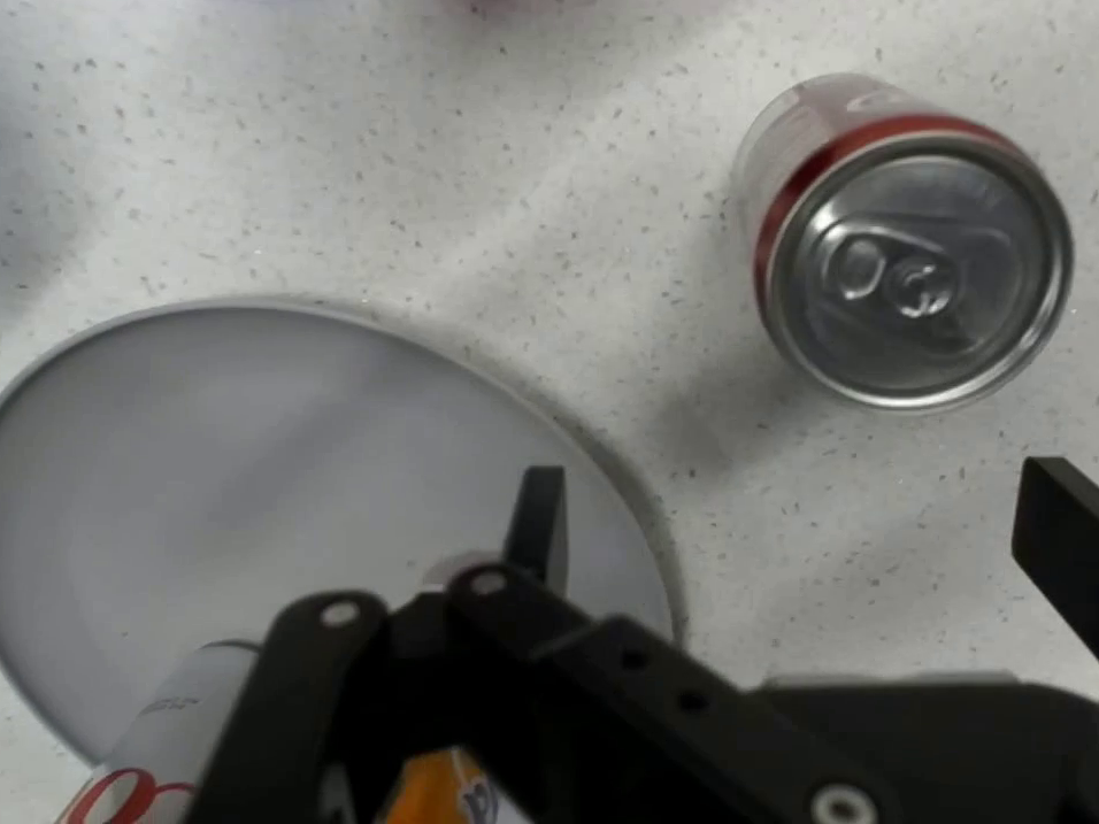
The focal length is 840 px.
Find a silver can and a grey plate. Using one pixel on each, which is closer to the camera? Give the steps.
Silver can: pixel (899, 207), depth ≈ 14.7 cm
Grey plate: pixel (240, 457), depth ≈ 29.6 cm
Comparison: 14.7 < 29.6
Answer: silver can
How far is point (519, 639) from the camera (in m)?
0.099
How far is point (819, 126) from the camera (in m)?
0.163
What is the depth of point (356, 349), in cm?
27.0
